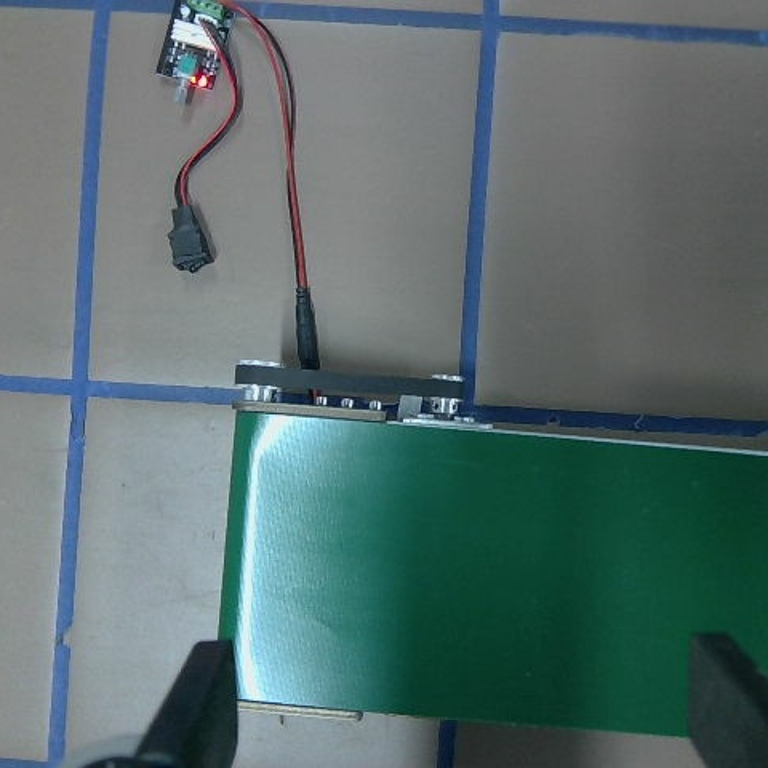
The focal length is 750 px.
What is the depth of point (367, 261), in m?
0.458
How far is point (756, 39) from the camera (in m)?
0.448
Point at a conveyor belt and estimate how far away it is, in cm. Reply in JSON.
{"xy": [570, 594], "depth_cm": 37.7}
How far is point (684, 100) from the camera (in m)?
0.450
